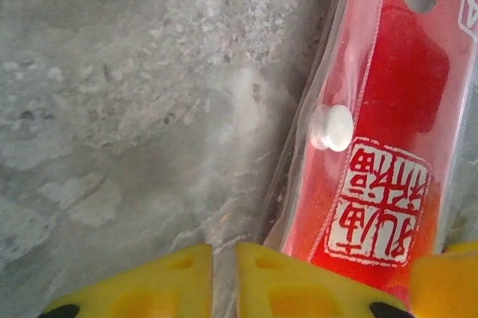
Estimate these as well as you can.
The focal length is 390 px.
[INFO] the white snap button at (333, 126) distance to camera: 10.3 cm
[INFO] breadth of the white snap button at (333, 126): 1.2 cm
